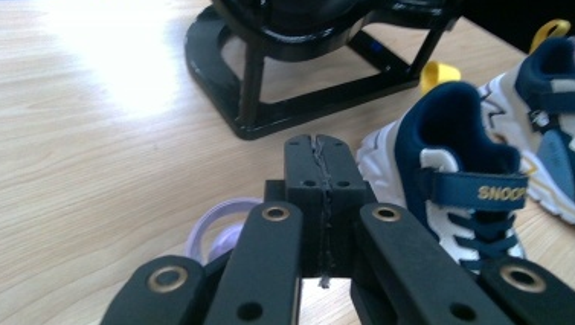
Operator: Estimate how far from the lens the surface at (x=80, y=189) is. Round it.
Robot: 24 centimetres.
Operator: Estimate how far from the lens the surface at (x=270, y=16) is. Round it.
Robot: 24 centimetres.
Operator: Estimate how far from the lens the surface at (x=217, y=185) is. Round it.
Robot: 27 centimetres.
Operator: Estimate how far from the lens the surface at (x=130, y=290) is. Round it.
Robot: 6 centimetres.
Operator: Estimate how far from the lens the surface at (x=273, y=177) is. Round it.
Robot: 28 centimetres.
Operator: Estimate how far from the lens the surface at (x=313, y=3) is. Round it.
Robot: 27 centimetres.
